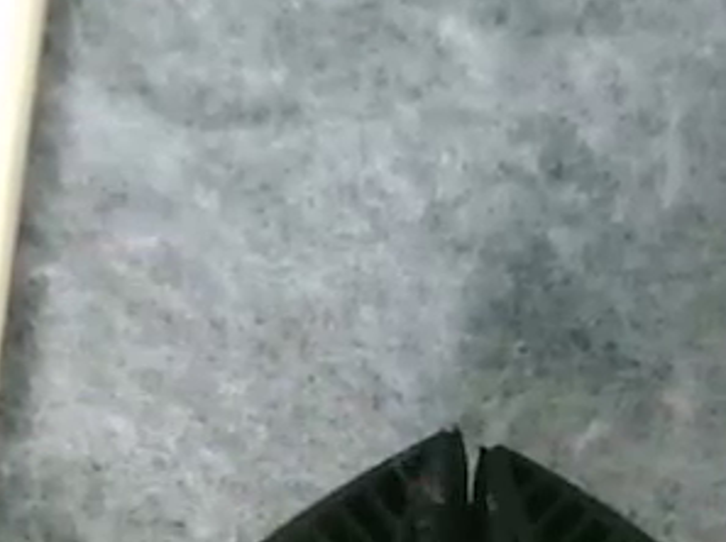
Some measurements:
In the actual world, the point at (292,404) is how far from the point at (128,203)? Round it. 0.03 meters
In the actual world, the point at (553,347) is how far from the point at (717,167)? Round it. 0.03 meters
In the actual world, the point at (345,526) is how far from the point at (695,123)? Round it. 0.05 meters
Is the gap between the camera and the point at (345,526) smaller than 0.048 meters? Nope
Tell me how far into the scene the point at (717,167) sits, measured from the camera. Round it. 0.11 meters
